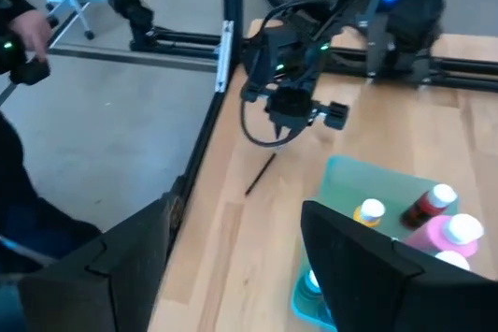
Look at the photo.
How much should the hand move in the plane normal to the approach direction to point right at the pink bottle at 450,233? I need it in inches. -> It's 9.8 inches to the right and 5.1 inches down in the gripper's frame.
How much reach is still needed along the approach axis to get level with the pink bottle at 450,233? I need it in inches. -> Close to 7.1 inches.
